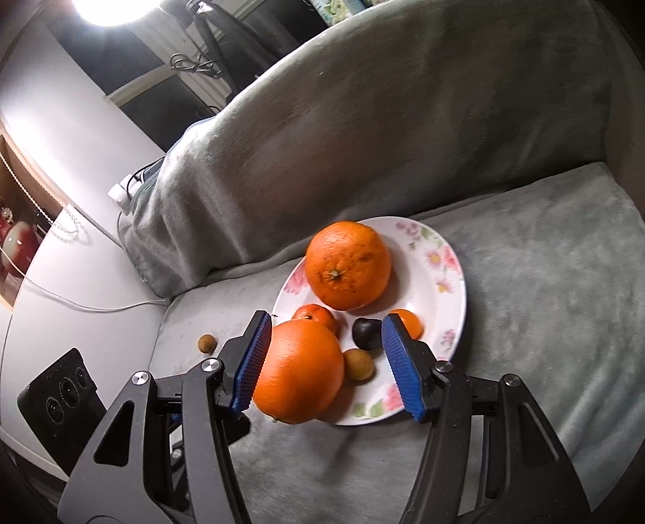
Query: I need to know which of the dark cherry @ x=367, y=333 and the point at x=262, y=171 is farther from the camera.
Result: point at x=262, y=171
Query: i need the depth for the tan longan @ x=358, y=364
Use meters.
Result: 0.167
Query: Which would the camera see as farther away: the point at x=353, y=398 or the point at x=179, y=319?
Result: point at x=179, y=319
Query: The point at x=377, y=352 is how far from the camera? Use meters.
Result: 0.183
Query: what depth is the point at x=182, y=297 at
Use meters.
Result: 0.502
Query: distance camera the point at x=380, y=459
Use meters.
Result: 0.126
